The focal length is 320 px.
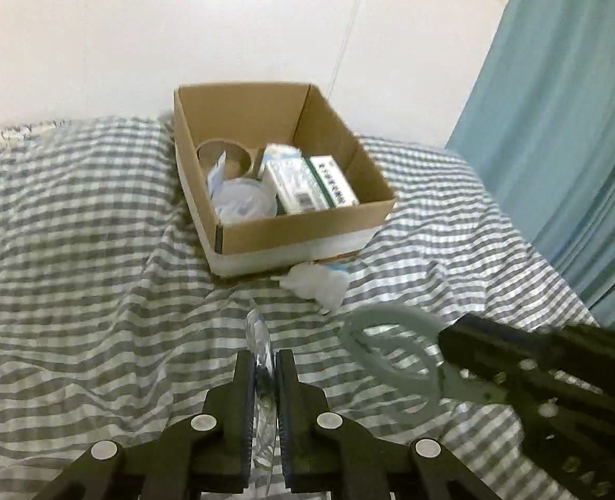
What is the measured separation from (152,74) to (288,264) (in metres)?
0.338

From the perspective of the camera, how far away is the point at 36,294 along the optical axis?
22.3 centimetres

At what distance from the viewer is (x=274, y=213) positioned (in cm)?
29.0

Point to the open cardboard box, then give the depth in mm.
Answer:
(299, 229), 282 mm

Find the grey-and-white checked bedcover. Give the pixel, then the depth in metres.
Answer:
(64, 286), 0.241 metres

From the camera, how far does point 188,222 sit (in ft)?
1.130

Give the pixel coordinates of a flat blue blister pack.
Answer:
(259, 339)

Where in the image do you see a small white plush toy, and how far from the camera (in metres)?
[318, 280], 0.314 metres

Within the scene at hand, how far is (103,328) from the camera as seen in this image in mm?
225

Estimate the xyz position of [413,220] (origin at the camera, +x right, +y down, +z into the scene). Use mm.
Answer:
(155, -44, 452)

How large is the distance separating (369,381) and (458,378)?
5.40 inches

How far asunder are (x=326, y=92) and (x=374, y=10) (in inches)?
6.82

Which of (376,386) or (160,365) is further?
(376,386)

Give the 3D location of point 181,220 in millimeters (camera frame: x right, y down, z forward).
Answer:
(-138, -34, 338)

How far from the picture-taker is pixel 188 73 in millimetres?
397

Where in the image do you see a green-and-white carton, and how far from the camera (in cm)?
[315, 181], 31.0 cm

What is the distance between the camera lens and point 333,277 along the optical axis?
31.3 centimetres

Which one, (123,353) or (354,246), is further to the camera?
(354,246)

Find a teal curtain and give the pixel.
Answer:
(588,128)

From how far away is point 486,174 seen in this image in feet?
3.040

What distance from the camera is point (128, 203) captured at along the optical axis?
0.999 ft

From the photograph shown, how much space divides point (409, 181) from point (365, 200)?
0.195m

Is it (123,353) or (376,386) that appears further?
(376,386)
